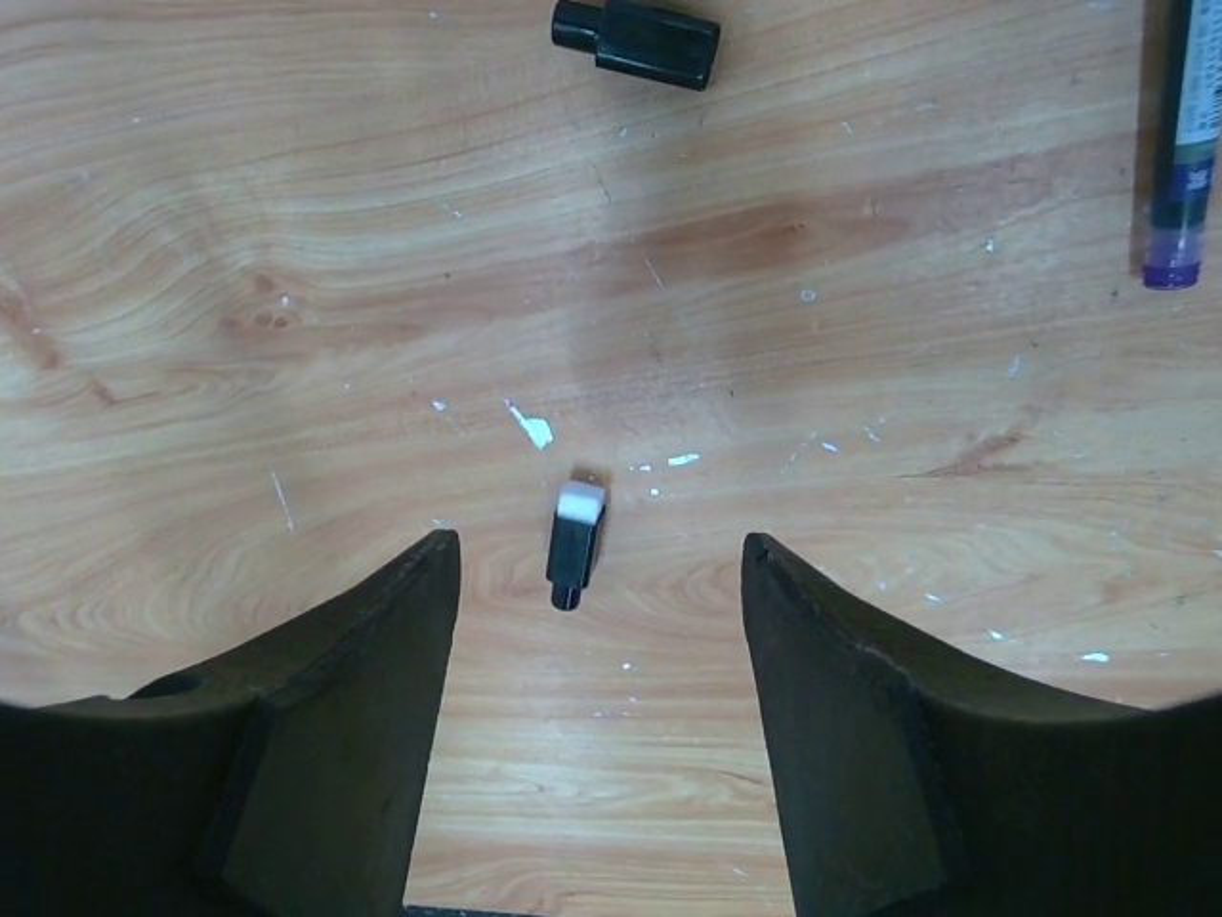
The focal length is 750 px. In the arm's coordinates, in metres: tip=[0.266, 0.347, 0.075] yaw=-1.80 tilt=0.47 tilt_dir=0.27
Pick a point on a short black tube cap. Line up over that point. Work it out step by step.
Short black tube cap: pixel (575, 541)
Going straight down, the gripper lands at: (632, 432)
Gap right in the picture ≈ -0.012 m
Gap up in the picture ≈ -0.031 m
Picture right, in the arm's axes = (cos(yaw), sin(yaw)) = (cos(-1.80), sin(-1.80)) = (-0.227, -0.974)
Picture up, in the arm's axes = (-sin(yaw), cos(yaw)) = (0.974, -0.227)
Move = gap right · picture right + gap up · picture up = -0.012 · (-0.227, -0.974) + (-0.031) · (0.974, -0.227) = (-0.027, 0.019) m
Target = tip + move = (0.266, 0.347) + (-0.027, 0.019) = (0.239, 0.366) m
Length of the move = √((-0.027)² + 0.019²) = 0.033 m
Lined up before moving (within 0.02 m)? 0.033 ≥ 0.02, so no
